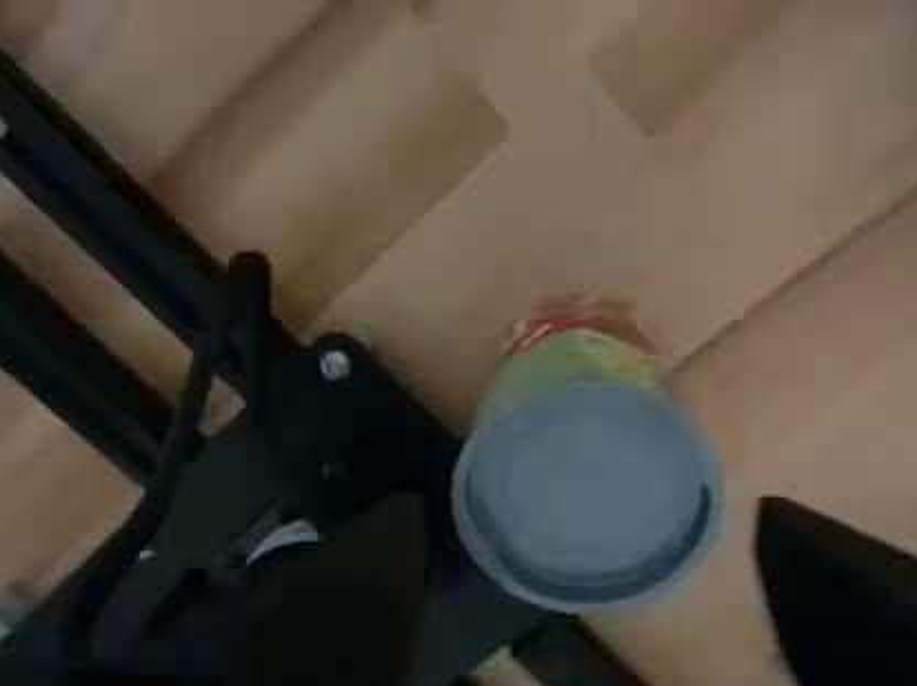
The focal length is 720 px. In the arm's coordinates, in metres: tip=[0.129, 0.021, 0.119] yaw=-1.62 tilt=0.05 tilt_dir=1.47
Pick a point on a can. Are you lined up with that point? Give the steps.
Can: pixel (587, 493)
Going straight down, the gripper lands at: (593, 401)
Error right in the picture ~ -0.001 m
Error up in the picture ~ -0.026 m
Picture right, in the arm's axes = (cos(yaw), sin(yaw)) = (cos(-1.62), sin(-1.62)) = (-0.049, -0.999)
Picture up, in the arm's axes = (-sin(yaw), cos(yaw)) = (0.999, -0.049)
Move = error right * picture right + error up * picture up = -0.001 * (-0.049, -0.999) + (-0.026) * (0.999, -0.049) = (-0.026, 0.002) m
Goal = tip + move = (0.129, 0.021) + (-0.026, 0.002) = (0.103, 0.023) m
Distance to move = sqrt((-0.026)**2 + 0.002**2) = 0.026 m
Lined up (within 0.02 m)? 0.026 >= 0.02, so no
